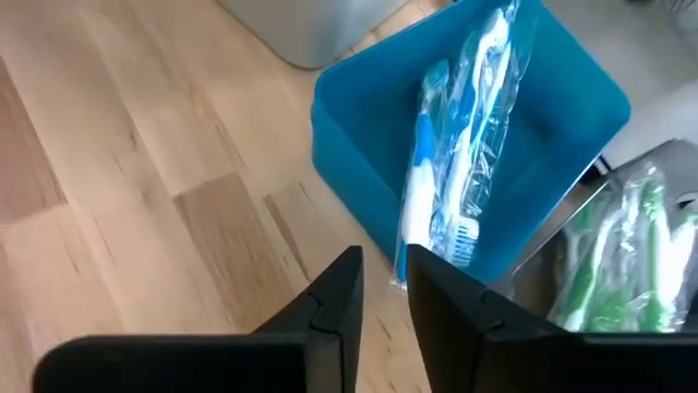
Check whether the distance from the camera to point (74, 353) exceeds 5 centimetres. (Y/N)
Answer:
N
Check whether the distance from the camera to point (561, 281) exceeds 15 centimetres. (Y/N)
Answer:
Y
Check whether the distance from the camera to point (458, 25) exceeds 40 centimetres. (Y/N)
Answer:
N
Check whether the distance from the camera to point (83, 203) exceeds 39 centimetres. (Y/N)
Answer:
N
